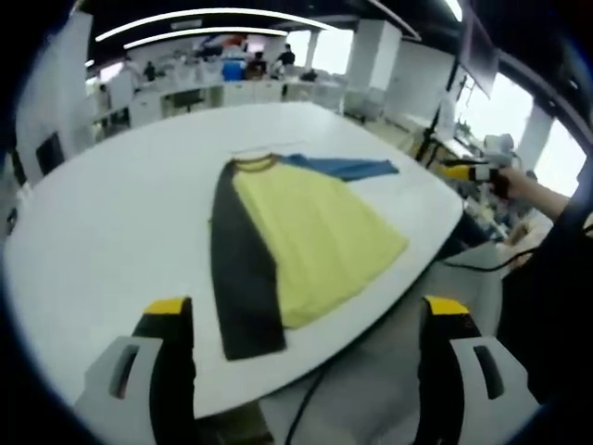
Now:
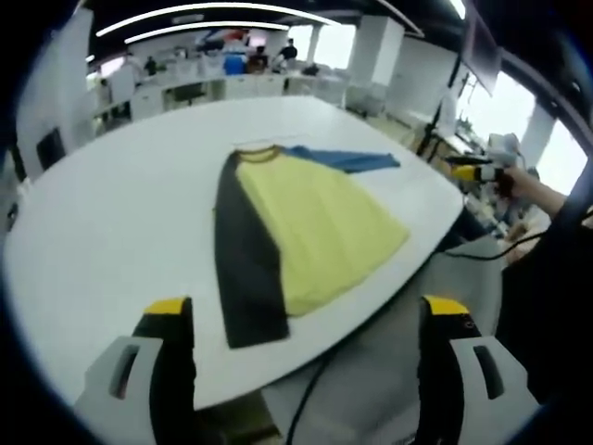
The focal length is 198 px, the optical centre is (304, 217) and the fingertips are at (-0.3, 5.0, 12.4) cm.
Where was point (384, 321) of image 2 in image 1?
[382, 331]
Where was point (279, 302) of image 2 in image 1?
[275, 314]
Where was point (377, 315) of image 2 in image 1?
[375, 327]
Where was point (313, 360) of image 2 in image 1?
[310, 371]
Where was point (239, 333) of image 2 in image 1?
[236, 345]
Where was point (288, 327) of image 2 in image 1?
[284, 340]
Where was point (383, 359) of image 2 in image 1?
[381, 369]
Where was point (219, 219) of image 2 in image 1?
[215, 230]
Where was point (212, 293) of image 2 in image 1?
[209, 303]
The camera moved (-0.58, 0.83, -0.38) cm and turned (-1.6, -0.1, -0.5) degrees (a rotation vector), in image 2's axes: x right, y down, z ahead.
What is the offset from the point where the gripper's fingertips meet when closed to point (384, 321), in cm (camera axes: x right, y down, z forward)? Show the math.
In image 1: (382, 331)
Lens distortion: too large to triangulate
Depth by eye ≈ 26.3 cm
Right of the camera ≈ 12.7 cm
Down from the camera ≈ 16.5 cm
Offset = (right, down, depth) - fingertips = (12.7, 16.5, 26.3) - (-0.3, 5.0, 12.4) = (13.0, 11.5, 13.9) cm
Between the fingers? no
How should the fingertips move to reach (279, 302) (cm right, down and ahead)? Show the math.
In image 1: (275, 314)
Lens distortion: small
Corrected for the turn = (275, 314) rotated by (1.6, 0.1, 0.5) degrees = (275, 307)
Disparity in y = 307 - 302 = 5 px, too small to triangulate
Depth by eye ≈ 25.9 cm
Right of the camera ≈ -3.6 cm
Down from the camera ≈ 12.0 cm
Offset = (right, down, depth) - fingertips = (-3.6, 12.0, 25.9) - (-0.3, 5.0, 12.4) = (-3.3, 7.0, 13.5) cm
Between the fingers? no
